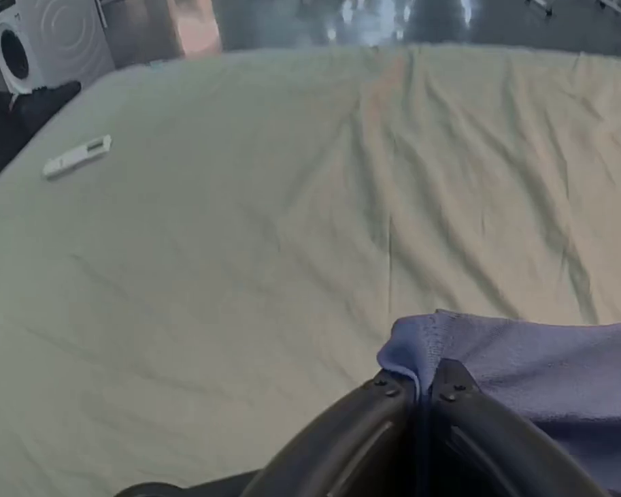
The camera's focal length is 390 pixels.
Operator: How much distance separates the camera from the point at (x=522, y=161)?
(A) 89 centimeters
(B) 45 centimeters
Robot: B
Operator: please estimate depth for the point at (x=467, y=188)
(A) 23 centimeters
(B) 43 centimeters
Robot: B
Operator: Estimate the distance from the camera to the point at (x=269, y=88).
(A) 127 centimeters
(B) 39 centimeters
(C) 70 centimeters
Robot: C
Operator: From the camera, how far is the point at (x=169, y=45)?
(A) 286 centimeters
(B) 580 centimeters
(C) 1176 centimeters
(D) 2383 centimeters
Robot: A
Operator: Who's closer to the camera, the point at (x=563, y=259) or the point at (x=455, y=30)?
(A) the point at (x=455, y=30)
(B) the point at (x=563, y=259)
Robot: B
Operator: Give me the depth of the point at (x=488, y=11).
(A) 224 centimeters
(B) 325 centimeters
Robot: A
